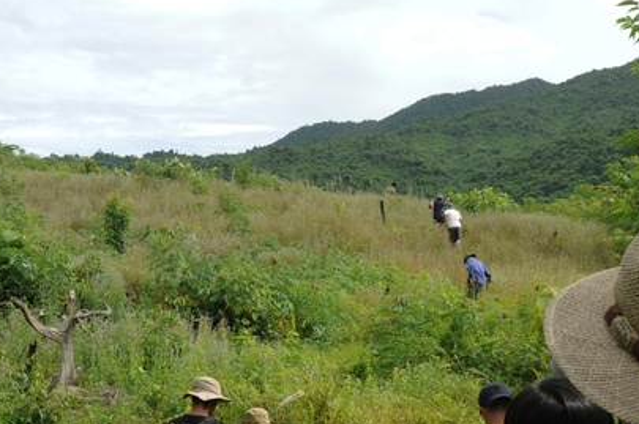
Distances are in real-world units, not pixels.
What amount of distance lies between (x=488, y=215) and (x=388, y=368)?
14.9 m

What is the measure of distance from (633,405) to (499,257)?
2117 cm

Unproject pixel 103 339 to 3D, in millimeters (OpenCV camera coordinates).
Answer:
(-2661, 1568, 11493)

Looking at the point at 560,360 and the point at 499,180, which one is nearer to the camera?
the point at 560,360

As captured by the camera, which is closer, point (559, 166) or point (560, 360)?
point (560, 360)

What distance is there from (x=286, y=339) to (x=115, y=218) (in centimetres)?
598

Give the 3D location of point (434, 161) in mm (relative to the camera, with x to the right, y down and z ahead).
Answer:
(7453, -3228, 65265)

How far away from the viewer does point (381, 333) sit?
13.8 meters

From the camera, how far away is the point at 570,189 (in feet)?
152

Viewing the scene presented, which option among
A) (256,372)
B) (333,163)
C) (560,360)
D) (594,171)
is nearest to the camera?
(560,360)

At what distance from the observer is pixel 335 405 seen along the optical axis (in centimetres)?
1021

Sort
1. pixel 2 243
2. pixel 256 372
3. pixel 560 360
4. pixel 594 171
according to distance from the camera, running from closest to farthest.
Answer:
pixel 560 360 → pixel 256 372 → pixel 2 243 → pixel 594 171

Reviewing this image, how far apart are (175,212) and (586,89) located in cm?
6225

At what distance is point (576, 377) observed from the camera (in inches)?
61.3

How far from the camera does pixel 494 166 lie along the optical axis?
61.4 metres

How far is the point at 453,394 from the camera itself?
11729 mm

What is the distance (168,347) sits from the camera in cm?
1144

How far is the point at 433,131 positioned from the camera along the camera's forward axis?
75115 mm

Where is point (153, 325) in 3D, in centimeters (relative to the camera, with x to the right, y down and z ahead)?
(-217, 148, 1229)

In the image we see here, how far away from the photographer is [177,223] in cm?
2004

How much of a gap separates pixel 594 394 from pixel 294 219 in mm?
20918

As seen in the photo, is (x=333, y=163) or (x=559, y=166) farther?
(x=333, y=163)

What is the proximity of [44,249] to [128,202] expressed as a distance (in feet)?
21.7
